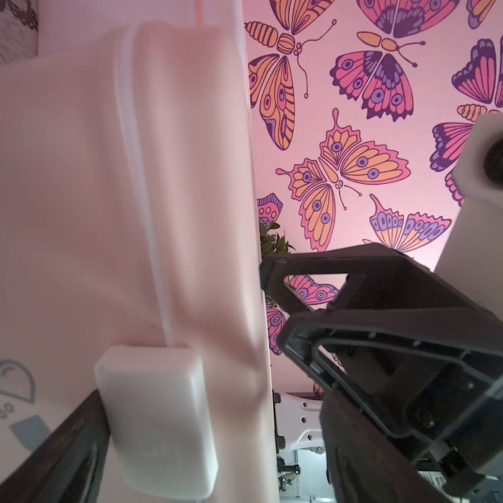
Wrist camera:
Operator: How far is the white latch seen at (x=157, y=418) laterally from where the fingertips are in cm? Round it.
Robot: Left: 2cm.
